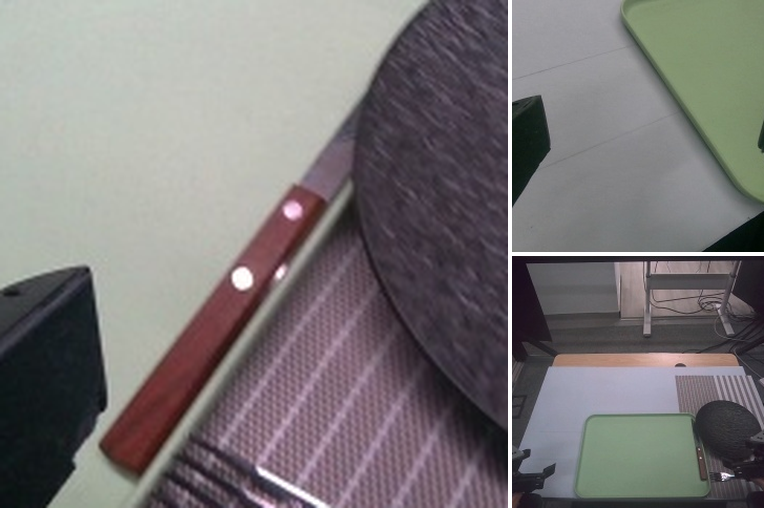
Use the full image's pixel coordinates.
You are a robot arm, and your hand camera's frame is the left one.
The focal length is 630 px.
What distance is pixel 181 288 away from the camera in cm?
21.1

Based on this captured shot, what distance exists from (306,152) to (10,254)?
10.9cm

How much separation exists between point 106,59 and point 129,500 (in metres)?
0.178

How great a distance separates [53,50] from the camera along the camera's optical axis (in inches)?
11.16

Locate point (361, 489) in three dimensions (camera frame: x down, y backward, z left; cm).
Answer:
(6.4, -16.9, -2.9)

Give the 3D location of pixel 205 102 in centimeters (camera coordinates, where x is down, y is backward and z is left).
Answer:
(-5.8, -24.8, 1.8)

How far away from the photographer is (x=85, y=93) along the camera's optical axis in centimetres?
26.6

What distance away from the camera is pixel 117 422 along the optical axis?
18.7cm

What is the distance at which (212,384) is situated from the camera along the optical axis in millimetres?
185

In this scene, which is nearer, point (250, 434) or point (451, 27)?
point (250, 434)

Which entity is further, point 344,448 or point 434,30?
point 434,30

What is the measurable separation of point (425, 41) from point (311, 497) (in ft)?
0.488

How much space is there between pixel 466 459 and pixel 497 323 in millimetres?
38

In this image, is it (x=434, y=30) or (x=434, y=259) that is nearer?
(x=434, y=259)

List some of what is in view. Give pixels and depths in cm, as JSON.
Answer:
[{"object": "striped placemat", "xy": [422, 468], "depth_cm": 16.7}]

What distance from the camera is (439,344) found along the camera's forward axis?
0.528 feet

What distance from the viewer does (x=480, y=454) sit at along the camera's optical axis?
0.164 meters

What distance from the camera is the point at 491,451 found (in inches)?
6.46
